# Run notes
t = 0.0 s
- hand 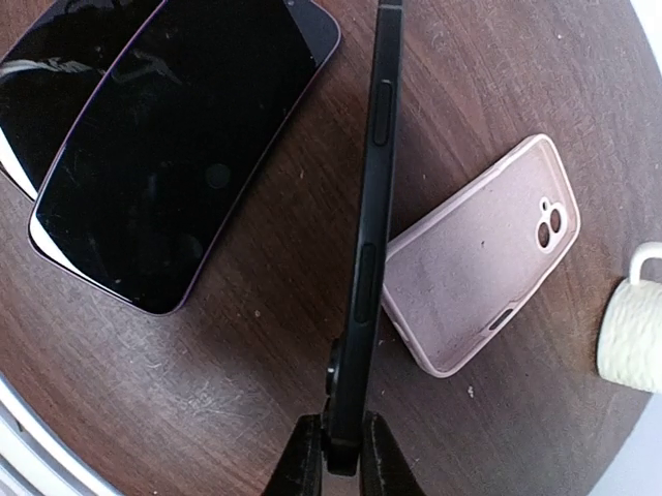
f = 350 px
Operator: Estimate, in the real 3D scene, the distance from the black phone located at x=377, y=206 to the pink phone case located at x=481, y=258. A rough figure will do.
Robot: 12 cm
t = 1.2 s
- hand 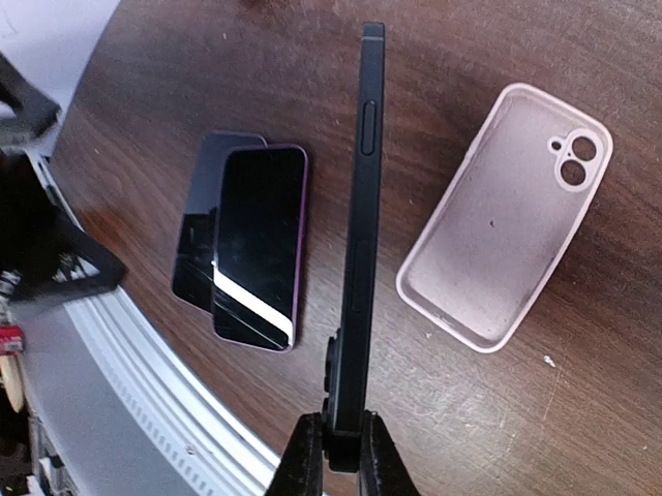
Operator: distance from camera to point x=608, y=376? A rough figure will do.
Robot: 15 cm
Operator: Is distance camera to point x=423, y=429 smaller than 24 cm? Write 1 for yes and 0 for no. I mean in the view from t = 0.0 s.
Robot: 1
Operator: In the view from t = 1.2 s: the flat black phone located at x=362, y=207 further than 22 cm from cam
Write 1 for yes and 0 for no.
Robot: 0
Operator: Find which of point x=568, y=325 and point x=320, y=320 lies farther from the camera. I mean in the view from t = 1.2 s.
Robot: point x=320, y=320
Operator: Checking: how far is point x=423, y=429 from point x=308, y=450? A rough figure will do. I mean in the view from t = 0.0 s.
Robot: 13 cm
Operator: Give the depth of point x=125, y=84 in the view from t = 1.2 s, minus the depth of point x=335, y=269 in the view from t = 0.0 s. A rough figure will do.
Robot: 21 cm
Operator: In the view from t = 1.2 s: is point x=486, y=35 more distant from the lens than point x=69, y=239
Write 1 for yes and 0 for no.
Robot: 1
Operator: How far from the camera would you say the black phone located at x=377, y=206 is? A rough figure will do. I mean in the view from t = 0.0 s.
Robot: 8 cm
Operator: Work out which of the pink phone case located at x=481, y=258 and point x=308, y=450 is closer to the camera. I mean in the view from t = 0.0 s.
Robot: point x=308, y=450
